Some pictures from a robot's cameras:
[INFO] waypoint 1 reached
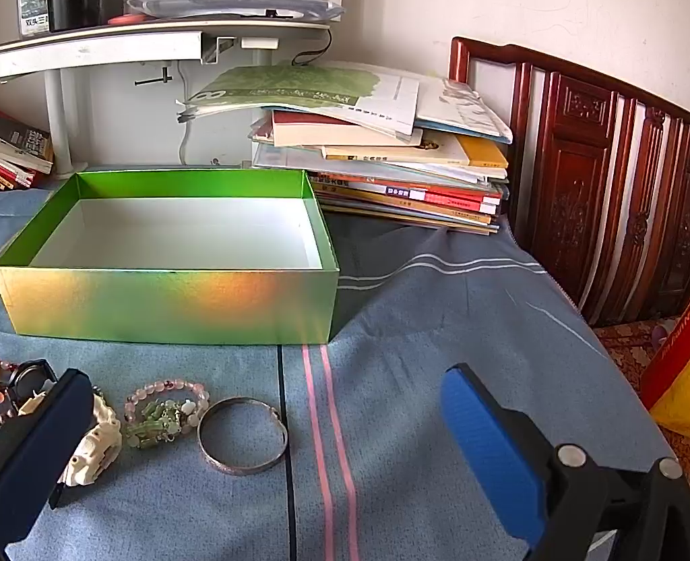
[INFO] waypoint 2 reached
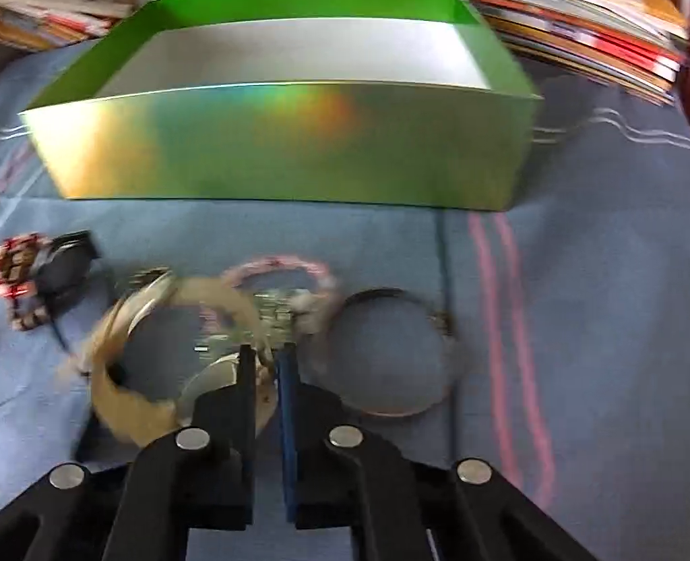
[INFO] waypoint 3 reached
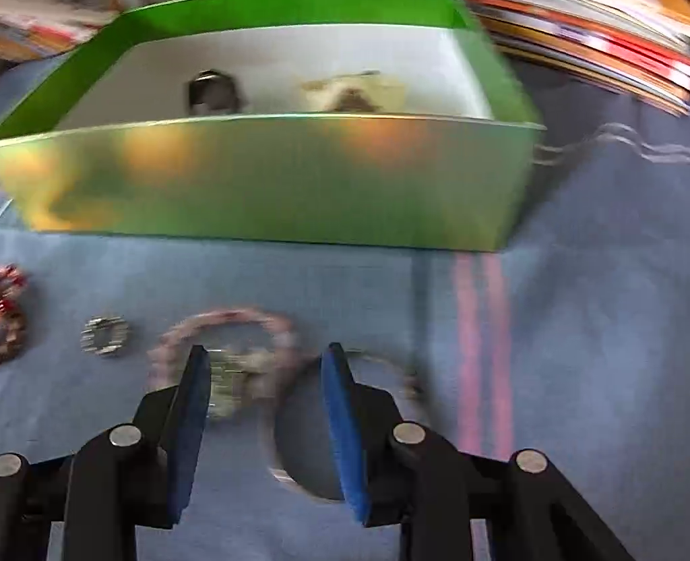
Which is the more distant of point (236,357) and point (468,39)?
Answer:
point (468,39)
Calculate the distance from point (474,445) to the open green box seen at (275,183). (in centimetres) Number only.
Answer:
13.2
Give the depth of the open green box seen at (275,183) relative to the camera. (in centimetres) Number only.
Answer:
16.7
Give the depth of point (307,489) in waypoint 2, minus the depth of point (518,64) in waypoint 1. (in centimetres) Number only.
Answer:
-57.9
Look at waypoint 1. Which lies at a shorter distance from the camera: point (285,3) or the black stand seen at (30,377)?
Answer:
black stand seen at (30,377)
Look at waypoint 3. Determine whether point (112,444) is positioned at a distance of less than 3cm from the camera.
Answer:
no
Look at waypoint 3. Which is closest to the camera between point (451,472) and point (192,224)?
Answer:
point (451,472)
